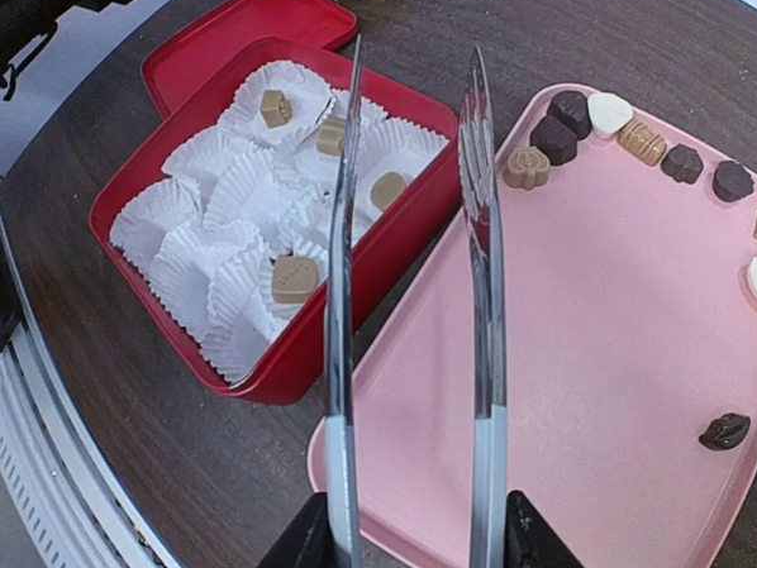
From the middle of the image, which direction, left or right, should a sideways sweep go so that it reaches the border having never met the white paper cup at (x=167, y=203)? right
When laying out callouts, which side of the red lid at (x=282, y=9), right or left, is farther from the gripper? left
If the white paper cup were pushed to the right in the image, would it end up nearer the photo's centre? yes
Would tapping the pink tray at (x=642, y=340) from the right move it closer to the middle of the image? yes
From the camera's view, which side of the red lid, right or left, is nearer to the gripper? right
